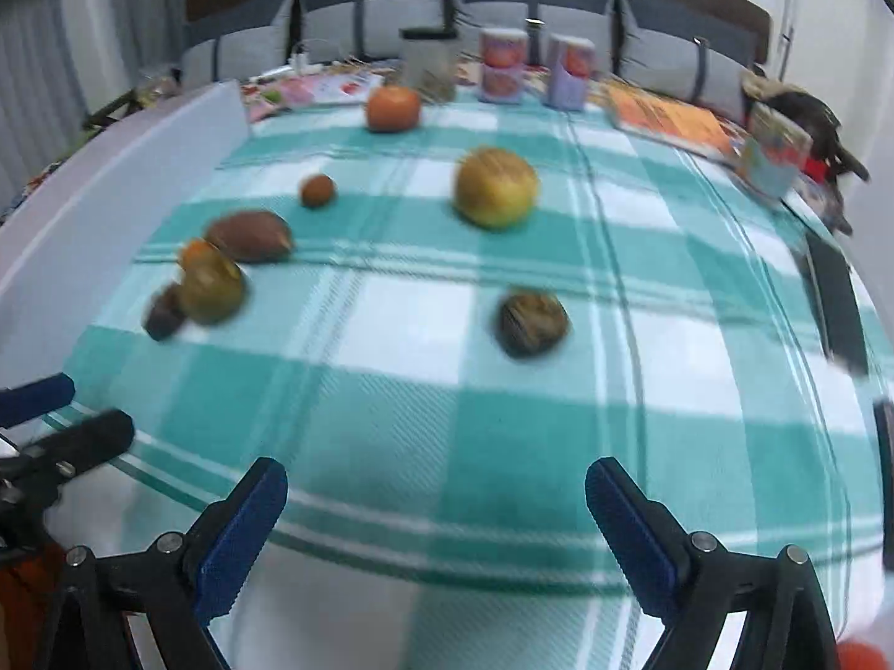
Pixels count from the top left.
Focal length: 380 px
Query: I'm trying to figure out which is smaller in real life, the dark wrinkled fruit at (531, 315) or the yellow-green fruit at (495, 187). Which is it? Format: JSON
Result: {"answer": "dark wrinkled fruit"}
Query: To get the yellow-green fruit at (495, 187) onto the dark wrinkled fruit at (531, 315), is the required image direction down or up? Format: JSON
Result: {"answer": "down"}
